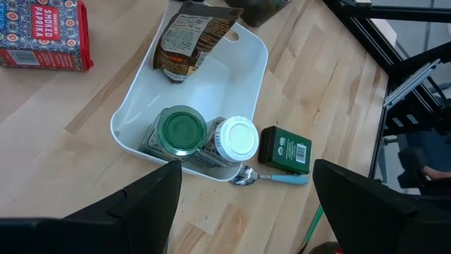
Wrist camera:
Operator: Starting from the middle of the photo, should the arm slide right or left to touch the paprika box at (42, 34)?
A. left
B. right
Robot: A
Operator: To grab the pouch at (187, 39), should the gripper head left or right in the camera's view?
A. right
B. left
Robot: B
